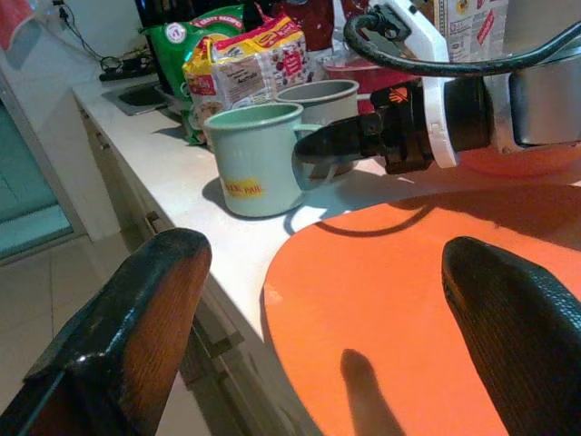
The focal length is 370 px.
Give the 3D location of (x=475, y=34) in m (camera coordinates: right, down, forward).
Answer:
(0.234, -0.238, 0.477)

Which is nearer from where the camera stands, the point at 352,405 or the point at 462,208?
the point at 352,405

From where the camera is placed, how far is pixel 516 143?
207 millimetres

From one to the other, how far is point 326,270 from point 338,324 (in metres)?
0.042

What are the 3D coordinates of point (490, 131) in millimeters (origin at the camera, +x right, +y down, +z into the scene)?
(115, -51, 215)

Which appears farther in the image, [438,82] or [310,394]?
[438,82]

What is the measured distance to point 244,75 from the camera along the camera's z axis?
0.417m

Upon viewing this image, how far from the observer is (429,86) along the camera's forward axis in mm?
213

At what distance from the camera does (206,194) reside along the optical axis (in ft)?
1.245

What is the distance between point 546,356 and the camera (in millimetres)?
61

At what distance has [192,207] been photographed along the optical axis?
36.0 centimetres

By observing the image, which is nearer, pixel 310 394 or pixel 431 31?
pixel 310 394

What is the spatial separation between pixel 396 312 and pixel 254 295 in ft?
0.297

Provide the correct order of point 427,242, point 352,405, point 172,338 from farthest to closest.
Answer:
point 427,242
point 352,405
point 172,338

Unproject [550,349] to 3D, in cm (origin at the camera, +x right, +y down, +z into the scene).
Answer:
(4.2, 2.1, 6.1)

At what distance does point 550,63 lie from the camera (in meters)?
0.179

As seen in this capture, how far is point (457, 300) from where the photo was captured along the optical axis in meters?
0.090

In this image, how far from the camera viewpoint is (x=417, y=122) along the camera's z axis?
0.226m

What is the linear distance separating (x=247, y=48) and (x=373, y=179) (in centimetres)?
22.2

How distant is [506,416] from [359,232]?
7.13 inches

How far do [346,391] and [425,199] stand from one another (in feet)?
0.533

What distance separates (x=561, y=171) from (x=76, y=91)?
54.44 inches

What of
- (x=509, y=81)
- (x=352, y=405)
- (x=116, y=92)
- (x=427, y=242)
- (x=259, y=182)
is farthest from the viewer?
(x=116, y=92)
